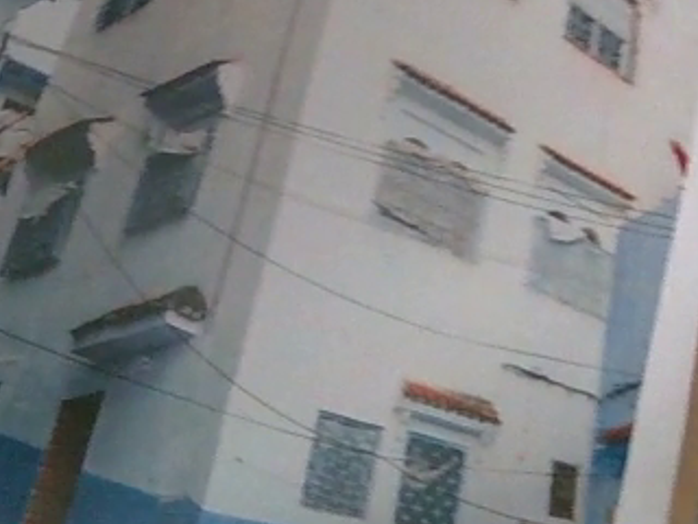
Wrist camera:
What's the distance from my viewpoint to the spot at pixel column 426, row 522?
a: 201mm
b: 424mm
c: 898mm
a: 201mm
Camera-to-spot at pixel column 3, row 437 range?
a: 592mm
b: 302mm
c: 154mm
c: 154mm
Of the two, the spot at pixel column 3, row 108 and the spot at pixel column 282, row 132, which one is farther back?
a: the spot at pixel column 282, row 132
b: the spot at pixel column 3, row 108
a: the spot at pixel column 282, row 132
